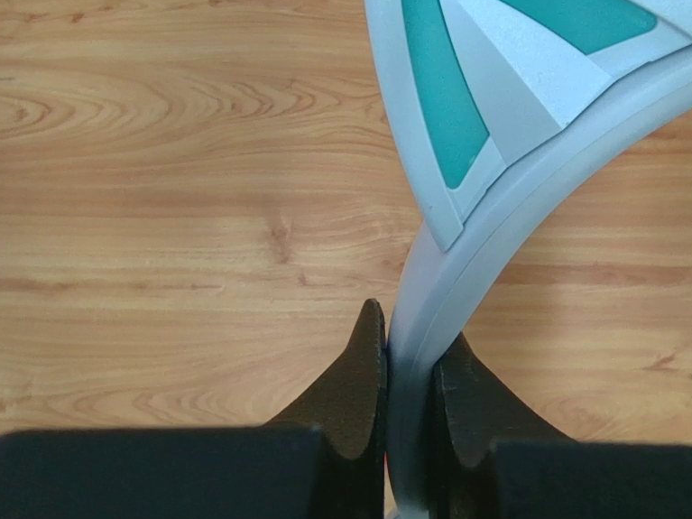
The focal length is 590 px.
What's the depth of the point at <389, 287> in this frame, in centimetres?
41 centimetres
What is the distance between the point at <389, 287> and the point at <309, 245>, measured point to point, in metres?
0.06 metres
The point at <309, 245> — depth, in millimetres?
416 millimetres
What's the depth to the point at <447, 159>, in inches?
4 inches
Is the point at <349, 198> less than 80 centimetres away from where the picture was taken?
Yes
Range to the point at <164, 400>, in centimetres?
43 centimetres
